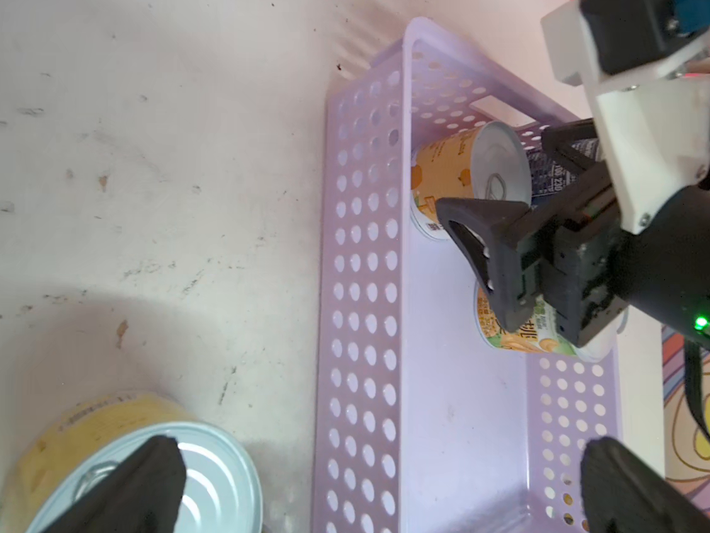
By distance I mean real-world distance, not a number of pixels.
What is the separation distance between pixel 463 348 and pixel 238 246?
0.203 meters

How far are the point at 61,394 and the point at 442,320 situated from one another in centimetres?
23.7

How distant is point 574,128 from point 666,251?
121 mm

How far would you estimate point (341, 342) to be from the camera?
236 mm

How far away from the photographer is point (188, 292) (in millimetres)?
213

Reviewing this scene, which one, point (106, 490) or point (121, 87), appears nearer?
point (106, 490)

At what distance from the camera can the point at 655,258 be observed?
0.588 ft

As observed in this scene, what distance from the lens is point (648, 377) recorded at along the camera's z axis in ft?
2.032

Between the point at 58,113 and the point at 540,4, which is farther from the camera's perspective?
the point at 540,4

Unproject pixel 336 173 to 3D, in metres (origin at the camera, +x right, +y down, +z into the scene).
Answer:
(-0.010, -0.053, 0.249)

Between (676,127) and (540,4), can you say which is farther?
(540,4)

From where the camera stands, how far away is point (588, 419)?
35.5 centimetres

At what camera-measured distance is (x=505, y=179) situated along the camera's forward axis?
0.932ft

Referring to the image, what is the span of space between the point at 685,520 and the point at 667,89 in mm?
163

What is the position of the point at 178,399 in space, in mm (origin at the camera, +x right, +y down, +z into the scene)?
(-82, 57, 211)

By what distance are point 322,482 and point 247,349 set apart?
0.082 m

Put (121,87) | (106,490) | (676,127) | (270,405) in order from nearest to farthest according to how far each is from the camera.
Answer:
(106,490)
(676,127)
(121,87)
(270,405)

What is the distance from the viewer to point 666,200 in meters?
0.181

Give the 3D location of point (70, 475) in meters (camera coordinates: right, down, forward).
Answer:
(-0.083, 0.057, 0.136)

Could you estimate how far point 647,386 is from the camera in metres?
0.618

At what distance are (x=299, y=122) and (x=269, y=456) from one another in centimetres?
17.7

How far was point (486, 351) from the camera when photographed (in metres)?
0.364

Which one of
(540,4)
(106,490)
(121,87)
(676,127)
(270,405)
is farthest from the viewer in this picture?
(540,4)
